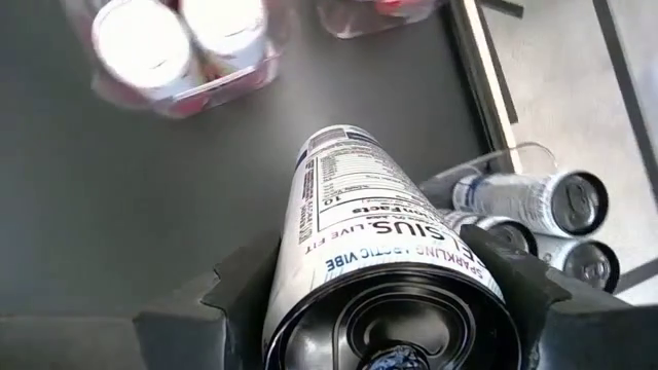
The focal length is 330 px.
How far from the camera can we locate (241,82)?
34.1 cm

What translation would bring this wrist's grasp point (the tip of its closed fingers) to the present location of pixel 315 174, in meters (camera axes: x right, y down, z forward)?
(-0.016, -0.023, 0.002)

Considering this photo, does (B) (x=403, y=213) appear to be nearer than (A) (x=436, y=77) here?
Yes

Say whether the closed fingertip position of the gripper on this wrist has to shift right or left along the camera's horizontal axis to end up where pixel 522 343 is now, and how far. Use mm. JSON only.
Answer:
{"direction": "right", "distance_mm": 30}

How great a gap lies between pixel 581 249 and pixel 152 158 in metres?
0.416

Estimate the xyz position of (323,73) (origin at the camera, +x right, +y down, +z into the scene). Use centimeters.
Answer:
(-1.1, -13.5, 39.9)

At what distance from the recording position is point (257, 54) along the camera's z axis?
30.2 centimetres

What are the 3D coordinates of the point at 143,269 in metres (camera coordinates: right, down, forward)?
(-0.205, 0.090, 0.358)

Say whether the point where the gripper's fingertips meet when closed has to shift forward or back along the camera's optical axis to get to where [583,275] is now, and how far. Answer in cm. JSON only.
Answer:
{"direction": "forward", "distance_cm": 15.7}

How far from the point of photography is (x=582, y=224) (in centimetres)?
26.8

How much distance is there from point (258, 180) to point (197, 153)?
0.073m

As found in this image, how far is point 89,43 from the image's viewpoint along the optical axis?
35.2 centimetres

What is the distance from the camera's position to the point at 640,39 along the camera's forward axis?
4.777 ft

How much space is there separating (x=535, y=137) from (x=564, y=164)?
0.180 meters

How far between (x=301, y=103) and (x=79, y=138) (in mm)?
240

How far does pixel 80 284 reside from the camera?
1.137ft

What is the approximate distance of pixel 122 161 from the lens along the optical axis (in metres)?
0.355

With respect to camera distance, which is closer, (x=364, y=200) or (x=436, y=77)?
(x=364, y=200)

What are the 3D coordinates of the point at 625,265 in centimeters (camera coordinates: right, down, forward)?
(125.3, 34.0, 141.2)

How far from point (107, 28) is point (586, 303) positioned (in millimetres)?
308

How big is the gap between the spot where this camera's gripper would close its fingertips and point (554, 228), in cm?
23.0

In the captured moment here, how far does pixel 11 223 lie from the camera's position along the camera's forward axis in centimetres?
33.6

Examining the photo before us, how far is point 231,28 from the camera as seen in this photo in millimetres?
260

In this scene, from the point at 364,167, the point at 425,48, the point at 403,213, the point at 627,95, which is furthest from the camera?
the point at 627,95

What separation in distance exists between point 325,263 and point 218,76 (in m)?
0.295

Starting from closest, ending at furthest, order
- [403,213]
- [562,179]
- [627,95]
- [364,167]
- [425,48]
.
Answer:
[403,213], [364,167], [562,179], [425,48], [627,95]

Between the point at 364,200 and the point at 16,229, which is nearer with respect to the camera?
the point at 364,200
